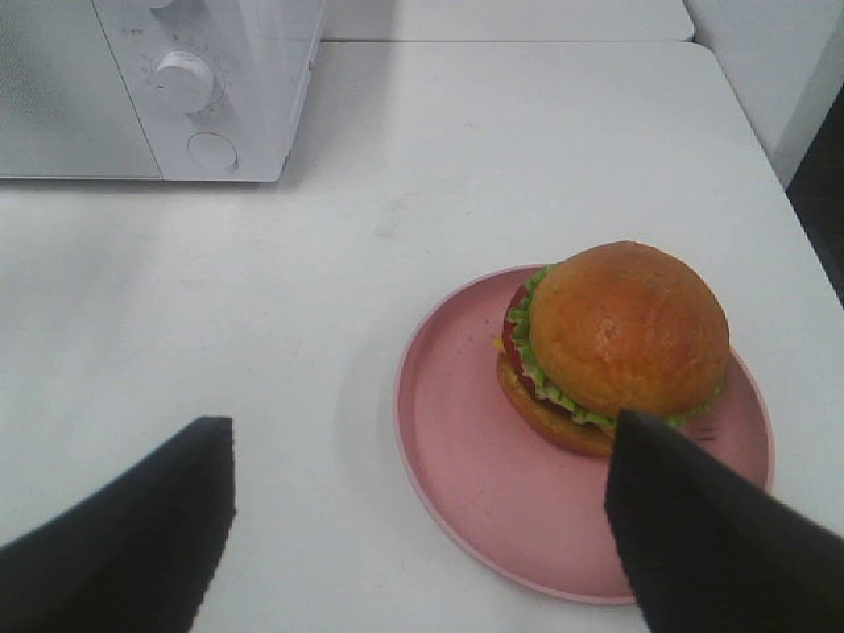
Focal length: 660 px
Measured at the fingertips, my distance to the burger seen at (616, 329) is 9 inches.
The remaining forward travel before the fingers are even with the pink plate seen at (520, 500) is 8 inches.
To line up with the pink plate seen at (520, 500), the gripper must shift right.
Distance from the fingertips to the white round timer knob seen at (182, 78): 15 inches.
